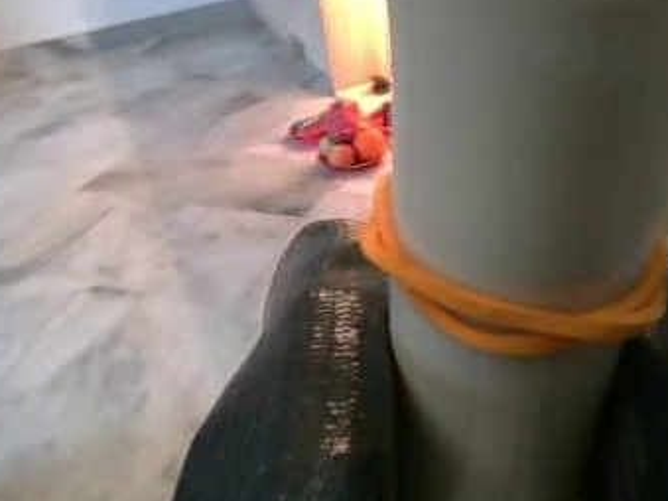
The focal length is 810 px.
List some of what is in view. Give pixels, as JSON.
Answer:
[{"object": "orange rubber band", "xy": [515, 308]}]

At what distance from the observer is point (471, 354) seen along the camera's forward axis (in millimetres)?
62

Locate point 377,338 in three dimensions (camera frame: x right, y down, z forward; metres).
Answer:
(0.004, 0.008, 0.070)

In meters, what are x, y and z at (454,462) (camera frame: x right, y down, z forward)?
(0.011, 0.019, 0.072)

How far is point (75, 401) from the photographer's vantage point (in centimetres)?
132.0

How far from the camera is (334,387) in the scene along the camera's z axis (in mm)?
65

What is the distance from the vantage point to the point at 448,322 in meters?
0.06

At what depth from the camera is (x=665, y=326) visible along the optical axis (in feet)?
0.23

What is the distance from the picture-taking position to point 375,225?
0.216 feet

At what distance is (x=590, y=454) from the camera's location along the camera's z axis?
0.244 ft

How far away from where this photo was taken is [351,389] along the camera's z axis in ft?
0.21

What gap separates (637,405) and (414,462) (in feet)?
0.07
